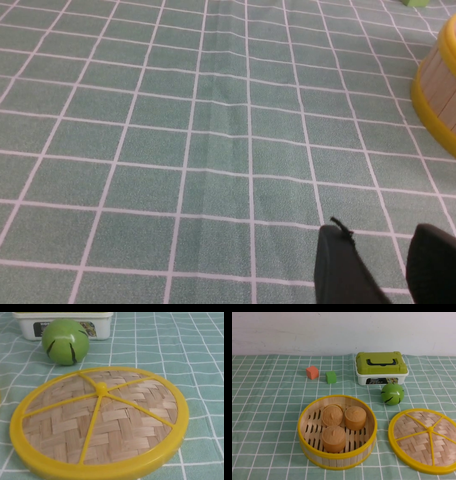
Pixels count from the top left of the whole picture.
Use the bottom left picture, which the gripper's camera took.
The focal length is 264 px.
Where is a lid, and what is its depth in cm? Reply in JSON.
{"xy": [99, 425], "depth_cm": 29.9}
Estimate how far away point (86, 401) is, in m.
0.329
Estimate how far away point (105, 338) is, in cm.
55.5
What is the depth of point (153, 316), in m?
0.674
